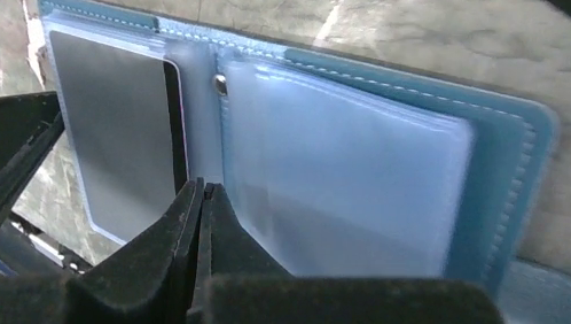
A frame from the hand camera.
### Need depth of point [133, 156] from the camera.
approx. 16.7 cm

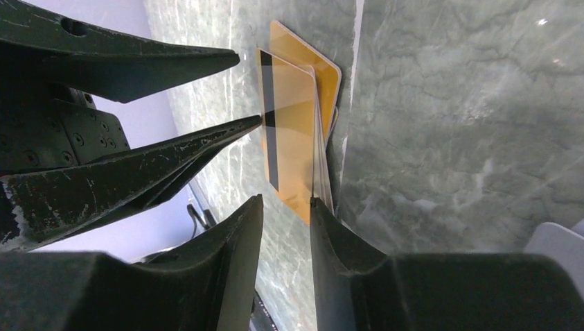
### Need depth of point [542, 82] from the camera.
approx. 5.9 cm

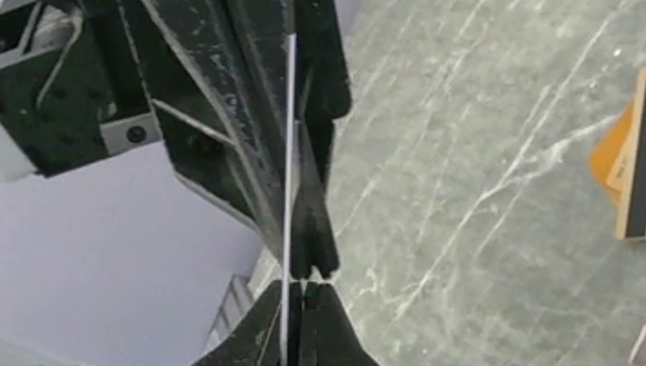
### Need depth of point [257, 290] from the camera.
approx. 81.3 cm

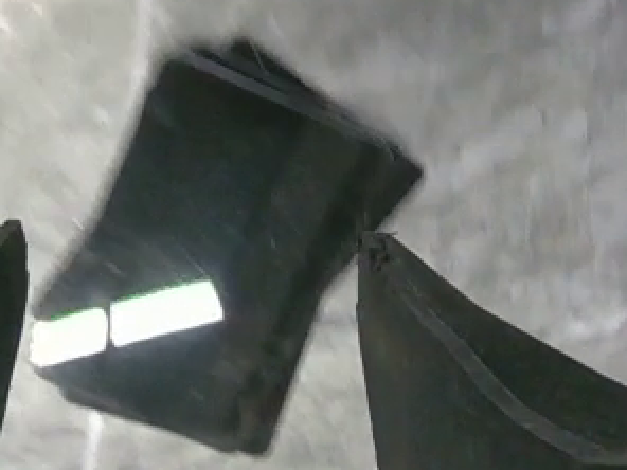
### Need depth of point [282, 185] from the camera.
approx. 21.0 cm

